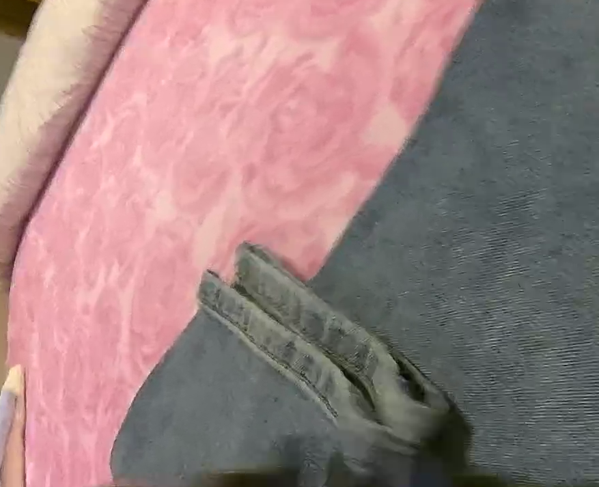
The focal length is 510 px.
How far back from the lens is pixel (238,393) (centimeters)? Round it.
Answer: Around 19 centimeters.
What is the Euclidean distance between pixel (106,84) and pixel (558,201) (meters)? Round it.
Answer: Around 0.79 meters.
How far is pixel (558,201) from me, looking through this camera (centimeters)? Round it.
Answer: Around 12 centimeters.
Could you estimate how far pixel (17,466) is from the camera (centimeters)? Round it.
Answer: Around 69 centimeters.
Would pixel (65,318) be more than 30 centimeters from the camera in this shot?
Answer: Yep.
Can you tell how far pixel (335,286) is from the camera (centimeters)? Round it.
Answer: Around 18 centimeters.
